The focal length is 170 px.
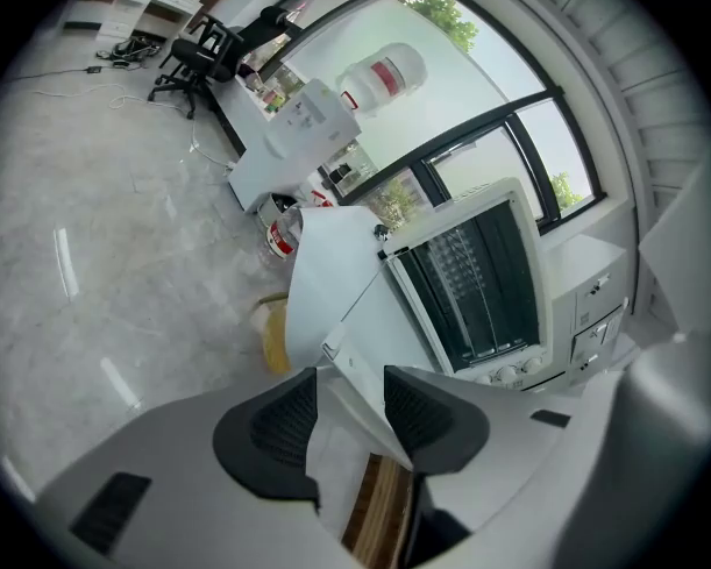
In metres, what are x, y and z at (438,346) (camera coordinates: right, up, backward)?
(0.171, -0.127, -0.334)

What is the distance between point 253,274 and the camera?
878mm

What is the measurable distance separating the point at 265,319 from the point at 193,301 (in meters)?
0.355

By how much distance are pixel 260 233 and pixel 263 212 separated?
0.137 metres

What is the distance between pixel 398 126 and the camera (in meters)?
1.073

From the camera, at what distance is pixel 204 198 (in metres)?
0.760

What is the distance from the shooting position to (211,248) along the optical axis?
0.723m

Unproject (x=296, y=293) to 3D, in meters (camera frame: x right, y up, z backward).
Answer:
(-0.057, -0.009, -0.163)

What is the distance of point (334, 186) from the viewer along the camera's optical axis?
133.0cm

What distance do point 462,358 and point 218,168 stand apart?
1659 millimetres

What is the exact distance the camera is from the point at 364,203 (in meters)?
1.454

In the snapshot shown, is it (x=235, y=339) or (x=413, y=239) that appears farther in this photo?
(x=235, y=339)

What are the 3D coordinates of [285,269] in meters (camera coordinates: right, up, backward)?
(-0.452, 0.099, -1.088)

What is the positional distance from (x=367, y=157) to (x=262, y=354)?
1.553 meters

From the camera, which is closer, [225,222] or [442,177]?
[225,222]

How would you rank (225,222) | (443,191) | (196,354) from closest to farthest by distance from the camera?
(196,354) < (225,222) < (443,191)

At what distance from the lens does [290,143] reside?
73.8 cm

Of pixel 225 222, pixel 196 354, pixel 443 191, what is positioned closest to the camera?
pixel 196 354

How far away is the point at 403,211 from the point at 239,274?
4.233ft

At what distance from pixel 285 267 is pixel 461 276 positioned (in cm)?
98.8

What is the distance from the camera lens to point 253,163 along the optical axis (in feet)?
2.704

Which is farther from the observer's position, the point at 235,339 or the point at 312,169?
the point at 312,169

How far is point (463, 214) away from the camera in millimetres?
243
